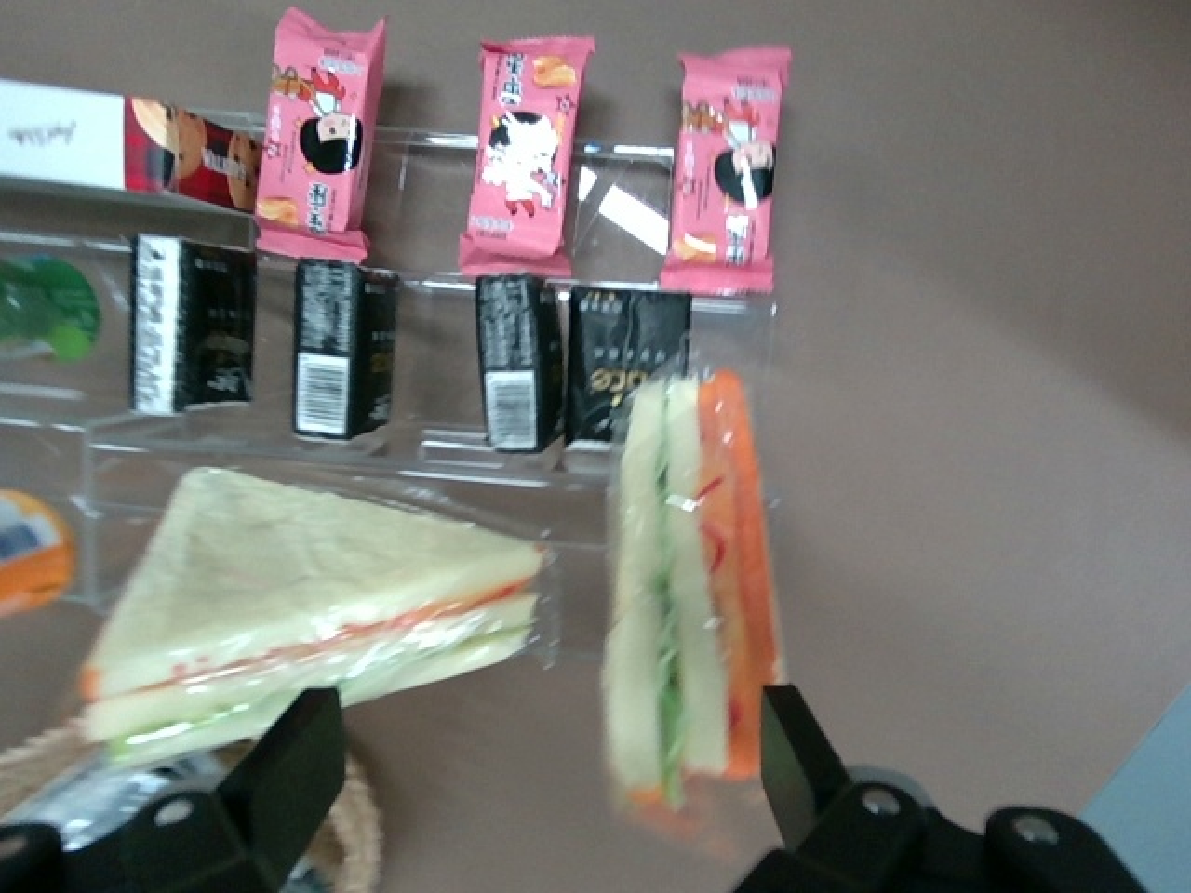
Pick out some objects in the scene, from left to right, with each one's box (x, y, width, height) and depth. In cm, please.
- orange round package: [0, 489, 76, 129]; 28.4 cm
- woven basket: [0, 720, 381, 173]; 42.6 cm
- clear acrylic display rack: [0, 128, 776, 482]; 43.8 cm
- red cookie box: [0, 78, 261, 134]; 31.7 cm
- green candy package: [0, 255, 100, 106]; 32.1 cm
- wrapped triangle sandwich: [82, 469, 461, 294]; 22.3 cm
- black snack box: [130, 234, 127, 181]; 29.8 cm
- pink snack packet: [255, 7, 132, 255]; 35.4 cm
- black snack box: [294, 259, 106, 180]; 29.1 cm
- pink snack packet: [460, 37, 136, 240]; 35.0 cm
- black snack box: [476, 275, 88, 177]; 28.8 cm
- black snack box: [566, 285, 126, 158]; 31.1 cm
- wrapped triangle sandwich: [603, 370, 182, 439]; 21.3 cm
- pink snack packet: [661, 47, 130, 247]; 34.6 cm

